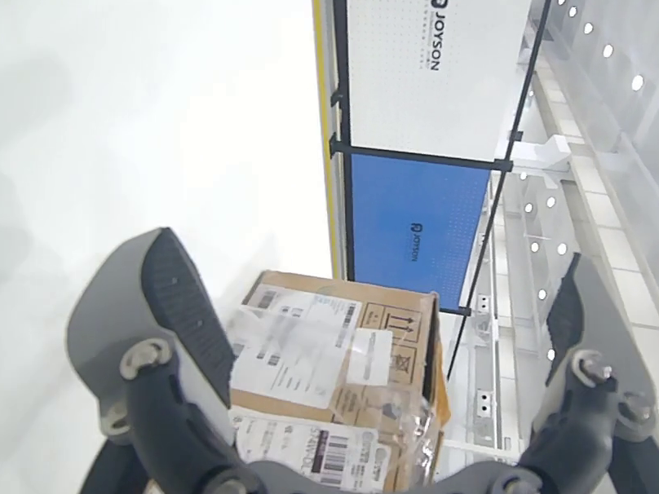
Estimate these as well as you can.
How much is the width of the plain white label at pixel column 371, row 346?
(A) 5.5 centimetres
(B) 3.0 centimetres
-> (B)
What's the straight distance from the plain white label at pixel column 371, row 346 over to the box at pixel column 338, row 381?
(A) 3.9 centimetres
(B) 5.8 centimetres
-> (A)
